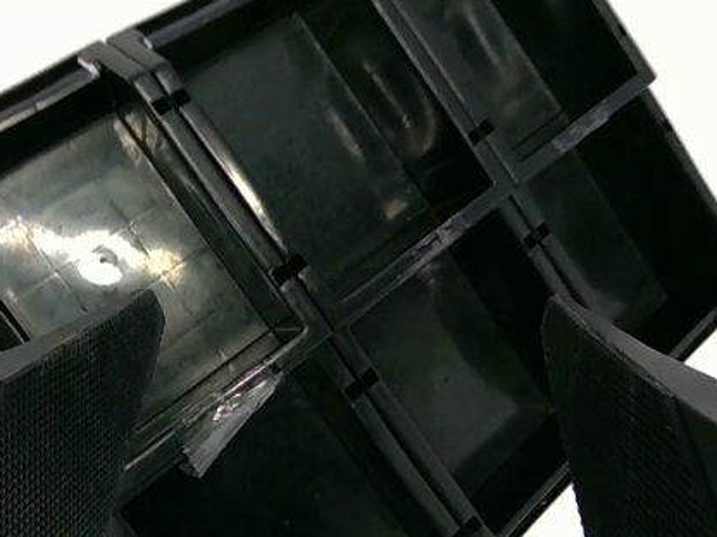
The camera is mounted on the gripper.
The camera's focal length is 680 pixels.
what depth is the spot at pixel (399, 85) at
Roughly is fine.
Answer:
~36 centimeters
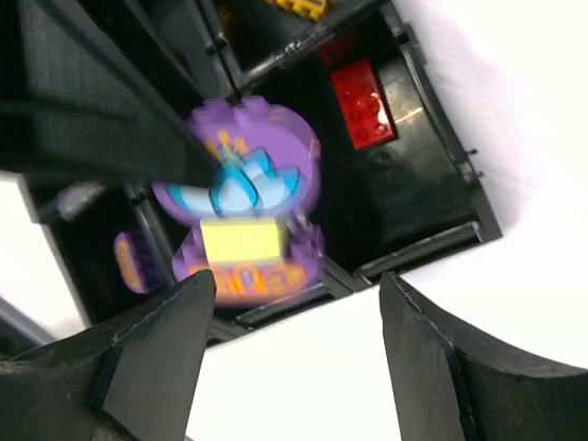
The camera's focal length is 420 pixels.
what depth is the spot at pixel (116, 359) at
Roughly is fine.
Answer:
~8 centimeters
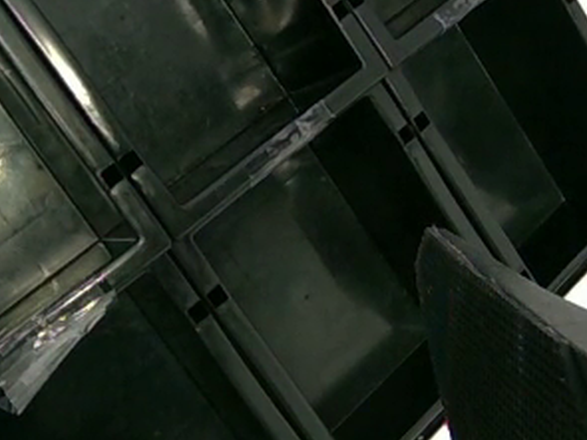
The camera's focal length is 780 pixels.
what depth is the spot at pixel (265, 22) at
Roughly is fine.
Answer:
~37 centimeters
